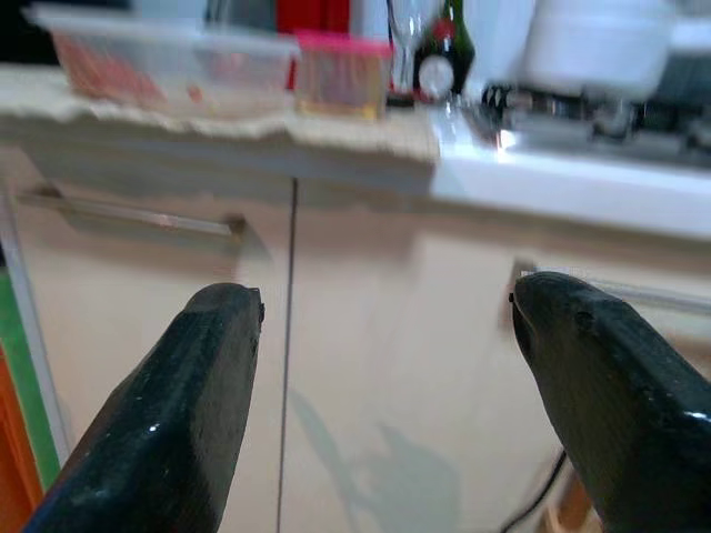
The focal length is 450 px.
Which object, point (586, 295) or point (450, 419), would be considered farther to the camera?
point (450, 419)

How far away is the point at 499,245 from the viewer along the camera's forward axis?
0.366 metres

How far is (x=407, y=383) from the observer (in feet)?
1.449

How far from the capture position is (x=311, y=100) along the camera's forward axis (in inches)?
17.09

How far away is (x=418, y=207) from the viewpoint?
0.365 metres

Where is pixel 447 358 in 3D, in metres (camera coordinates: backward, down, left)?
(-0.420, 0.092, -0.087)

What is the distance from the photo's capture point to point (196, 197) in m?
0.395

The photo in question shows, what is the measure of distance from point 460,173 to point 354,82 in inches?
5.97

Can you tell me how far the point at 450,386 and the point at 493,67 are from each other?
600 millimetres

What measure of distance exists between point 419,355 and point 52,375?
0.441 meters

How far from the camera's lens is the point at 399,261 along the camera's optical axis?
0.389 m

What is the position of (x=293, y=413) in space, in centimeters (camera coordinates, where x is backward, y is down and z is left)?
(-49.0, 16.7, 6.5)

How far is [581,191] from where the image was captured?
0.327m

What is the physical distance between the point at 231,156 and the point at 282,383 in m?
0.243

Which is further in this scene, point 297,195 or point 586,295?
point 297,195

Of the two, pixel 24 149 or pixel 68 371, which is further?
pixel 68 371

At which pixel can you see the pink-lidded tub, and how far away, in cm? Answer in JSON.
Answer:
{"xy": [339, 73], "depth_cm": 41.8}

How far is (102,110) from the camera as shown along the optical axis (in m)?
0.340
